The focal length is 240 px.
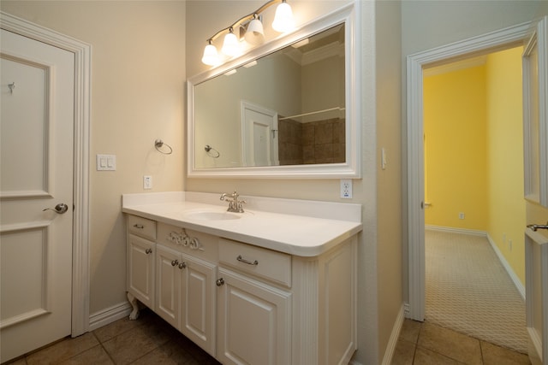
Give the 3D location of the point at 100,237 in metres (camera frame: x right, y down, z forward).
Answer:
(-1.25, 0.39, 1.70)

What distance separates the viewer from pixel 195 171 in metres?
2.12

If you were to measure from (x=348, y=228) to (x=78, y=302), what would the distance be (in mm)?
1839

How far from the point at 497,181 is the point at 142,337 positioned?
445 cm

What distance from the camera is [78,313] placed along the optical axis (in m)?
1.59

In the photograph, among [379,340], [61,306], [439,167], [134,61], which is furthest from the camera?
[439,167]

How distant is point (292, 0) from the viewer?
4.98ft

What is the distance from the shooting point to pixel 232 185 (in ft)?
6.18

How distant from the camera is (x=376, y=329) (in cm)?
121

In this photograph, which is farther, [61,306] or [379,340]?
[61,306]

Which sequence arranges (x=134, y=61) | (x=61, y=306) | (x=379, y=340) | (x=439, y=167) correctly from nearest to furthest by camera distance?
(x=379, y=340) < (x=61, y=306) < (x=134, y=61) < (x=439, y=167)

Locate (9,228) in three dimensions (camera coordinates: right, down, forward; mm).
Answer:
(-1513, 265, 1353)

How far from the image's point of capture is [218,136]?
79.0 inches

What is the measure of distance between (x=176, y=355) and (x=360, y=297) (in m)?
1.13

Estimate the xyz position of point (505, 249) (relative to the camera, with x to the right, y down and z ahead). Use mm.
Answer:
(2755, 795, 2809)

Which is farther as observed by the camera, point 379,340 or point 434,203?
point 434,203

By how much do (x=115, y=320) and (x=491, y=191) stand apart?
200 inches

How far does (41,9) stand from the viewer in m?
1.45

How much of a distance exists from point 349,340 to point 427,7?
2243 mm

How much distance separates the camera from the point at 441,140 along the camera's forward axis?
441cm

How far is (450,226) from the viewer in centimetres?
436

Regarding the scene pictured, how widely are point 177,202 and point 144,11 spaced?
158cm

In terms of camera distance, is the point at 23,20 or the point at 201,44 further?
the point at 201,44
